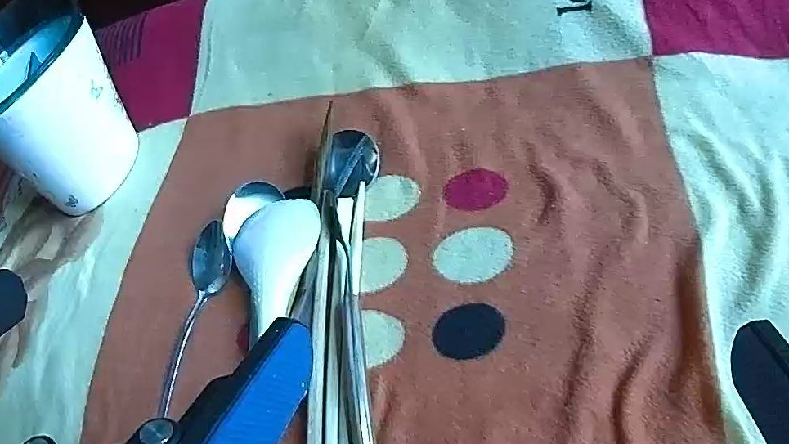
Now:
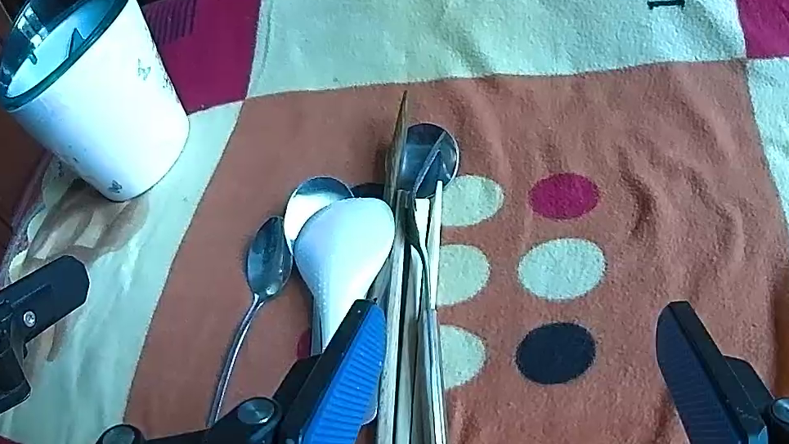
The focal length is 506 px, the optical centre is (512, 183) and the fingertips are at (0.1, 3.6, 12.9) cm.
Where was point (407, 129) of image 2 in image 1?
[333, 136]
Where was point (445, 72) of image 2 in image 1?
[368, 82]
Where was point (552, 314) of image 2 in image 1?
[464, 296]
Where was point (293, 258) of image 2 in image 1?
[232, 257]
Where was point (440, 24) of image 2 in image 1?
[364, 38]
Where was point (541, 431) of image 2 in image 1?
[457, 403]
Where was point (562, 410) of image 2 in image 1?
[475, 383]
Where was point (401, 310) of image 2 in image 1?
[328, 298]
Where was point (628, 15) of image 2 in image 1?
[538, 22]
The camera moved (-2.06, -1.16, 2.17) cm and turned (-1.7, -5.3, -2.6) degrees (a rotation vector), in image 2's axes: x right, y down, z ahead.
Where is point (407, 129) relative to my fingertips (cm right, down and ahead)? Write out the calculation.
Match in image 1: (333, 136)
Lens distortion: too large to triangulate
Estimated depth ≈ 26.8 cm
Right of the camera = (x - centre x) · depth / focal length = (407 - 512) · 26.8 / 506 = -5.6 cm
Down from the camera = (y - centre y) · depth / focal length = (129 - 183) · 26.8 / 506 = -2.9 cm
Offset = (right, down, depth) - fingertips = (-5.6, -2.9, 26.8) - (0.1, 3.6, 12.9) = (-5.7, -6.5, 13.9) cm
Between the fingers? no
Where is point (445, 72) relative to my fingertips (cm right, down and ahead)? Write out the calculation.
Match in image 1: (368, 82)
Lens distortion: too large to triangulate
Estimated depth ≈ 30.7 cm
Right of the camera ≈ -4.2 cm
Down from the camera ≈ -6.9 cm
Offset = (right, down, depth) - fingertips = (-4.2, -6.9, 30.7) - (0.1, 3.6, 12.9) = (-4.3, -10.5, 17.8) cm
Between the fingers? no
